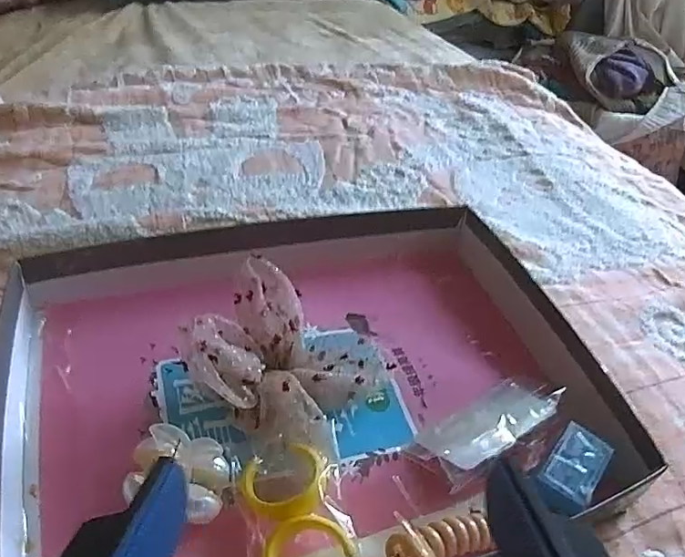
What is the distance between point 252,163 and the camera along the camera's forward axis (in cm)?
48.4

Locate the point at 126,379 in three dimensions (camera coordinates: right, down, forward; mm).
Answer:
(-116, 52, 281)

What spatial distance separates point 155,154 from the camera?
1.567 ft

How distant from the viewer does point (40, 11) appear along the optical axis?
963 millimetres

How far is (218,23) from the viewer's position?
0.861 metres

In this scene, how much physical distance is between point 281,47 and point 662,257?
0.585 m

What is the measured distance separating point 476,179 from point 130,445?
38.7 cm

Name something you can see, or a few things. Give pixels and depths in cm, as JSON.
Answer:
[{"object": "bed", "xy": [243, 179], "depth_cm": 46.1}, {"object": "shallow box", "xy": [6, 379], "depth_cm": 24.2}]

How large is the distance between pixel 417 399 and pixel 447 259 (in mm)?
130

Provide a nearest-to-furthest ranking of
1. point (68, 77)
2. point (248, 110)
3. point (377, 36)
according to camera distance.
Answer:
1. point (248, 110)
2. point (68, 77)
3. point (377, 36)

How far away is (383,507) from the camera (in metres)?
0.240

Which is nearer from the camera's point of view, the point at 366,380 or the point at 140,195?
the point at 366,380

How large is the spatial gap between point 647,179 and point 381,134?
30.9 cm

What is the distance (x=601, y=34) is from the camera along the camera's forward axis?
156.9 cm

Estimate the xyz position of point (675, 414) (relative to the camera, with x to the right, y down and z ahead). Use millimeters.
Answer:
(210, 81, 301)

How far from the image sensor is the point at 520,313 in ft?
1.111

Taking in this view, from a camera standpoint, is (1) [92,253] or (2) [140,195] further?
(2) [140,195]

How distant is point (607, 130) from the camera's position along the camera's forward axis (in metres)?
1.349
